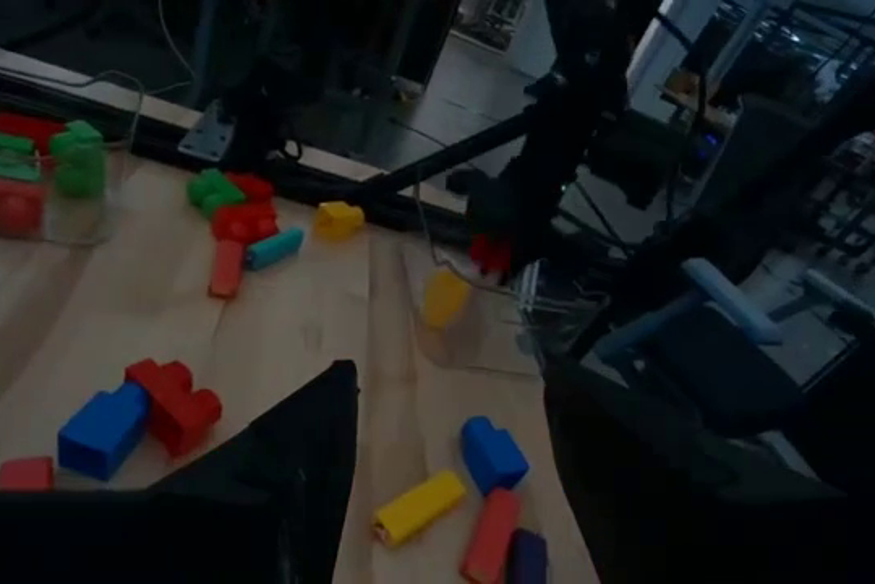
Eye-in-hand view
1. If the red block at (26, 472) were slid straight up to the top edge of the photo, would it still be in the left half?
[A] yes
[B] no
[A] yes
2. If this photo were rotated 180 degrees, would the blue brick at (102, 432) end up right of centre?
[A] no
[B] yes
[B] yes
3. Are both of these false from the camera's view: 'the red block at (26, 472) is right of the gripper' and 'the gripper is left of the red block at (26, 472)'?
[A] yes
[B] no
[A] yes
